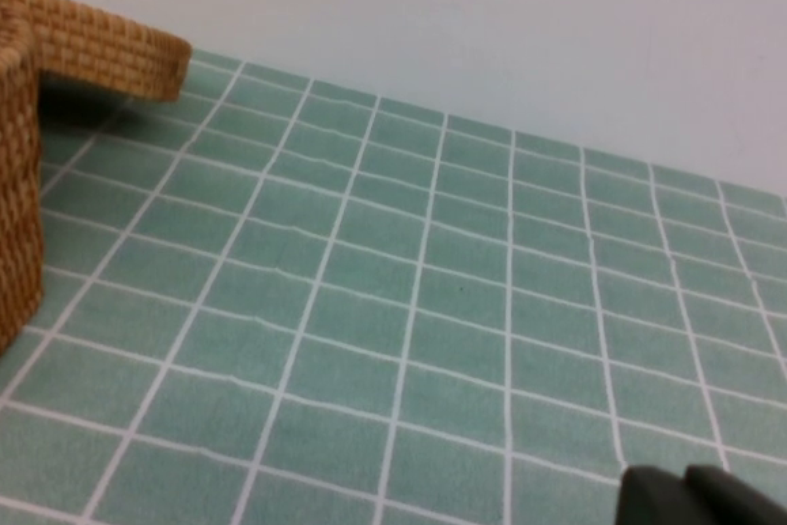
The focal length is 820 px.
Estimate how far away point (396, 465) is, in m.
0.344
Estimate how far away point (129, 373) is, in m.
0.348
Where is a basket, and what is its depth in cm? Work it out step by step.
Location: (91, 45)
Edges: (60, 75), (92, 7)
Span in the image = sqrt((92 - 60)**2 + (75 - 7)**2) = 75 px
Real span ~ 3.5 cm
Depth = focal length * real span / span in the image = 820 * 3.5 / 75 = 38.3 cm
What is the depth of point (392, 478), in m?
0.338
